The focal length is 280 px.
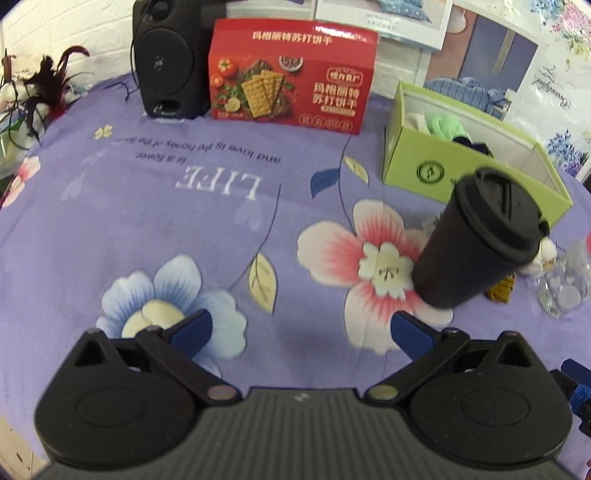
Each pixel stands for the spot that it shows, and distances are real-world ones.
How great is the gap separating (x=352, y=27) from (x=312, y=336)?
37.2 cm

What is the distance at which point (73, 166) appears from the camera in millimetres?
286

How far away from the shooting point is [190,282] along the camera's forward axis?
0.220 metres

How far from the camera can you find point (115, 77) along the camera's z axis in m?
0.415

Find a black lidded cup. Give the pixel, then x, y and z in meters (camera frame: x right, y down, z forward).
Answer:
(477,244), at (0.116, -0.001, 0.158)

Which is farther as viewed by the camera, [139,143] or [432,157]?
[139,143]

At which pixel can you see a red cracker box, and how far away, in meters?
(292, 74), 0.319 meters

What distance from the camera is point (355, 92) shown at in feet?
1.081

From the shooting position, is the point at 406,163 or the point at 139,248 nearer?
the point at 139,248

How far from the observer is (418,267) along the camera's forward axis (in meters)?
0.244

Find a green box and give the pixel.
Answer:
(469,166)

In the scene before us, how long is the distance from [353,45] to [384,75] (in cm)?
15.1

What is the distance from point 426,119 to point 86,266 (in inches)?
19.56

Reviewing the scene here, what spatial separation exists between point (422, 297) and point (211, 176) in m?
0.261

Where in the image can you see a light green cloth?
(445, 126)

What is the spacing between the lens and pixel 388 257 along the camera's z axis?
0.863 feet

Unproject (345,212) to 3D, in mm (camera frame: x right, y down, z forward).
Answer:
(44, -35, 289)

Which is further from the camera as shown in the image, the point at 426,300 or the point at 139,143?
the point at 139,143

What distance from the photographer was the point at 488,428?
0.039m

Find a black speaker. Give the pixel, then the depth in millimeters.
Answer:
(166, 59), 294 millimeters

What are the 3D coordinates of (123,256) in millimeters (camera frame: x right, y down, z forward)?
(-175, 11, 225)

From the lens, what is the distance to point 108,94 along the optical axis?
40.7cm
